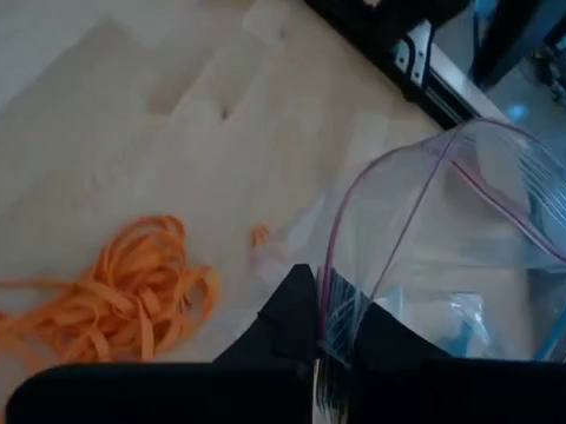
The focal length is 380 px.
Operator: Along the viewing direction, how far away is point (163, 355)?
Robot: 24.0cm
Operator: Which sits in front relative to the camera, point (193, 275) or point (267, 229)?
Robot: point (193, 275)
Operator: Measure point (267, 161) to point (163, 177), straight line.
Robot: 10.1cm
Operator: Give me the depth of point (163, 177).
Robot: 28.5cm
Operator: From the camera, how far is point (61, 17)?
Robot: 28.5cm
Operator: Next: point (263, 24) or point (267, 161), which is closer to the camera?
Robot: point (267, 161)
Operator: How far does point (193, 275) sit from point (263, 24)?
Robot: 29.7cm
